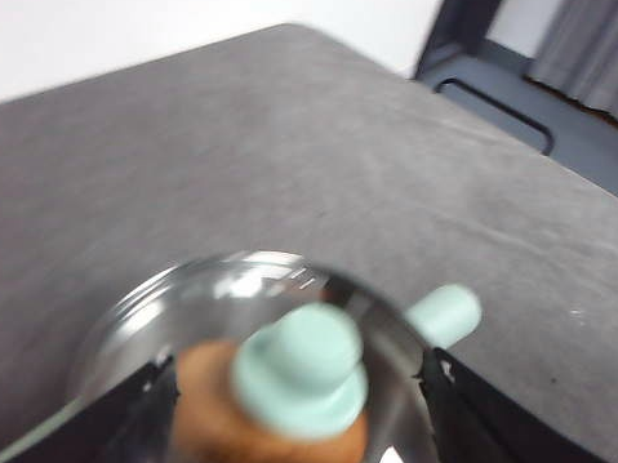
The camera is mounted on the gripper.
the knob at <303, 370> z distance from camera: 20.0 centimetres
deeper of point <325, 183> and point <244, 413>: Point <325, 183>
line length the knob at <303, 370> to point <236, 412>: 4.1 centimetres
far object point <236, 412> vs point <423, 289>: Point <423, 289>
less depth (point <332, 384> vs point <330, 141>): Point <332, 384>
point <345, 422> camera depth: 21.0 centimetres
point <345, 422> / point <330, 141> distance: 47.8 centimetres
